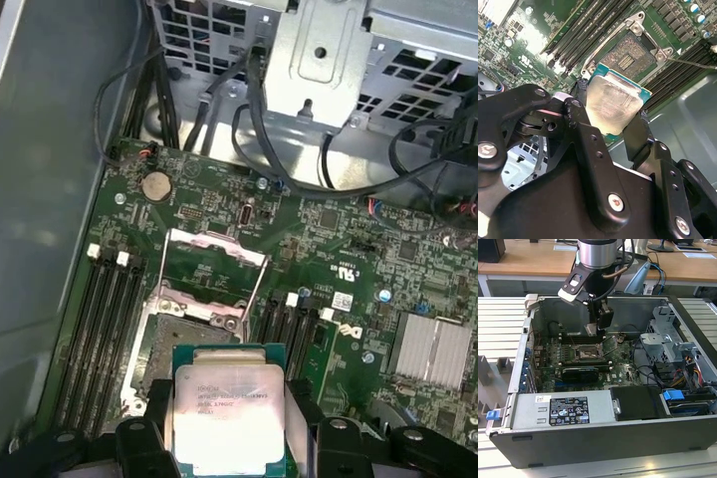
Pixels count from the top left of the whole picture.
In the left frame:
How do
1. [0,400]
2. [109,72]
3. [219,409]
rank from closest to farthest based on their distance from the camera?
[219,409] < [0,400] < [109,72]

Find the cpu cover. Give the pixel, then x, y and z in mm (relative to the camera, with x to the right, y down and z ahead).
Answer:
(215, 277), at (-17, 27, 275)

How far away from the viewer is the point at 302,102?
0.20 m

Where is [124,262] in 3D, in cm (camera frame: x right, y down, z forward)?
(-7.5, 1.5, 25.5)

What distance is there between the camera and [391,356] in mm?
275

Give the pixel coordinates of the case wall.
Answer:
(12, 249)

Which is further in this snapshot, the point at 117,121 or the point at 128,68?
the point at 117,121

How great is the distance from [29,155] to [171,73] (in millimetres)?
161

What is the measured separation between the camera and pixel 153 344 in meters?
0.27

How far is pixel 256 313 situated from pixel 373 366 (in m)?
0.09

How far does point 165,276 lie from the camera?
273 mm

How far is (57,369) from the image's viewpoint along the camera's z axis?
0.26 m

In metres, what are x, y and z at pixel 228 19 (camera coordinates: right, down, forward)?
(-0.006, -0.124, 0.224)

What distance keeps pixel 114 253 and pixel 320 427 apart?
19.3 centimetres

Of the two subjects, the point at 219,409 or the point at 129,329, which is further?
the point at 129,329

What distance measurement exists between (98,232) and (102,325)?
0.07 m

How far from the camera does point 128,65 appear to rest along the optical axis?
273 millimetres

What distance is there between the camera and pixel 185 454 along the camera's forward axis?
151 millimetres

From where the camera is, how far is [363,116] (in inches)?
11.83
